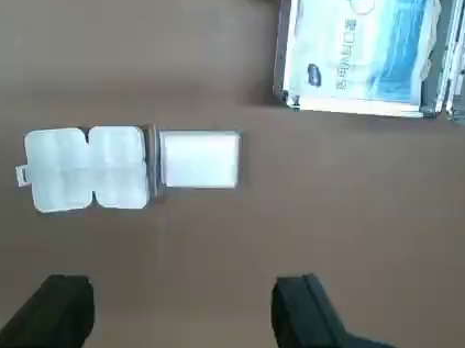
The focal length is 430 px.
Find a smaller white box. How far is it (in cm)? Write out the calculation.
Position in the image: (199, 158)
Edges: (162, 159), (239, 159)
Apparent size = 239 - 162 = 77 px
Real size ≈ 9.8 cm
Depth = focal length × real size / apparent size = 430 × 9.8 / 77 = 54.7 cm
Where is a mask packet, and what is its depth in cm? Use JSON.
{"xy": [362, 17], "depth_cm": 42.9}
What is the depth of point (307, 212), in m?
0.572
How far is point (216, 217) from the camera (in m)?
0.580
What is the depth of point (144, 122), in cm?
55.6
